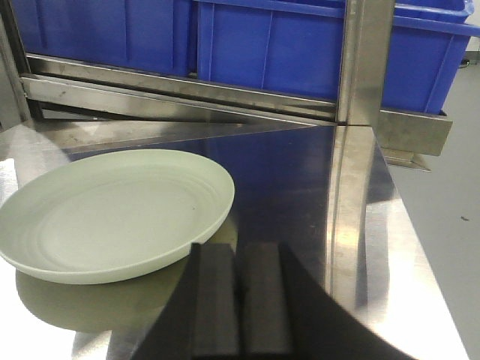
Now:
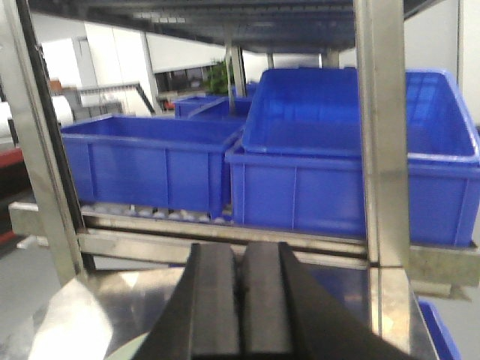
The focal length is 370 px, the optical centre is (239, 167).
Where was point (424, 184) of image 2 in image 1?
[407, 40]
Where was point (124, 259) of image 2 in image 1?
[76, 108]
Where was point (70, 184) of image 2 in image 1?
[10, 16]
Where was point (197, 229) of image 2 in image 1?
[158, 82]
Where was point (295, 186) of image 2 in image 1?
[269, 38]
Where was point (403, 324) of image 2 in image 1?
[365, 166]
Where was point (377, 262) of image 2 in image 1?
[345, 121]
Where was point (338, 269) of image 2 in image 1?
[305, 126]
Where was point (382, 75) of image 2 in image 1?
out of view
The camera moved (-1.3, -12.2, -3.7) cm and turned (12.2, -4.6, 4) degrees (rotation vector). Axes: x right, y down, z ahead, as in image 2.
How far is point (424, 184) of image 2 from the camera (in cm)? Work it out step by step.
Match in image 1: (407, 40)
Lens distortion: small
With the camera's turn undone = (407, 40) rotated by (-12.2, 4.6, -4) degrees = (428, 108)
Disparity in y = 108 - 184 = -76 px
Pixels from centre = 108 - 167 = -59 px
Depth = (focal length * move down - pixels from centre * move ahead) / disparity = (370 * (-12.2) - (-59) * (-3.7)) / (-76) = (-4514 - 218.3) / (-76) = -4732.3 / (-76) = 62.3 cm
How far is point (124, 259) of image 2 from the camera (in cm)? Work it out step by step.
Match in image 1: (76, 108)
Lens distortion: small
With the camera's turn undone = (76, 108) rotated by (-12.2, 4.6, -4) degrees = (111, 198)
Disparity in y = 198 - 259 = -61 px
Pixels from centre = 198 - 167 = 31 px
Depth = (focal length * move down - pixels from centre * move ahead) / disparity = (370 * (-12.2) - 31 * (-3.7)) / (-61) = (-4514 - (-114.7)) / (-61) = -4399.3 / (-61) = 72.1 cm
